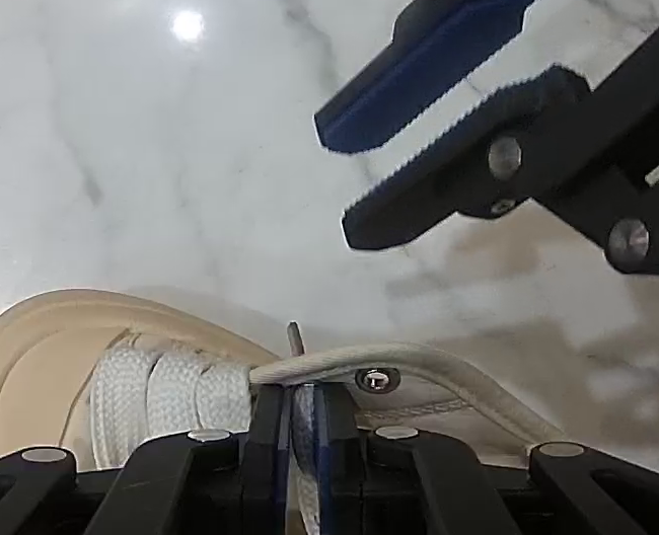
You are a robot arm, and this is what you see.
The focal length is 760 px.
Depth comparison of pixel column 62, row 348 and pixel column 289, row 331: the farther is pixel column 289, row 331.
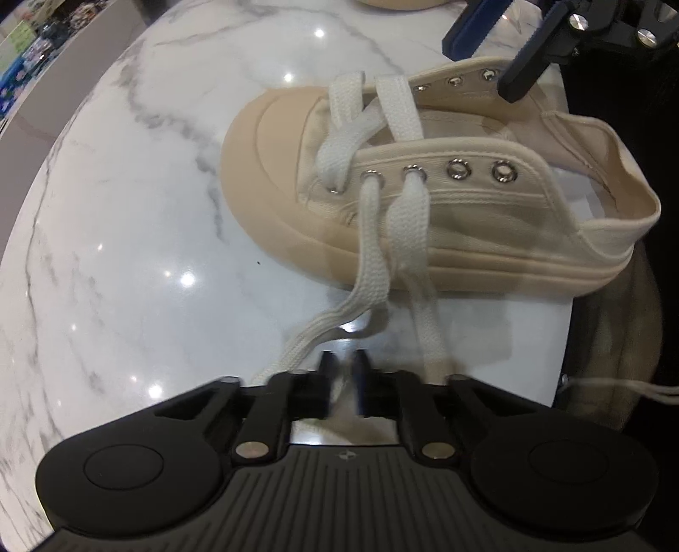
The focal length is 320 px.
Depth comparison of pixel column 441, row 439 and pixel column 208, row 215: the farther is pixel column 208, row 215.
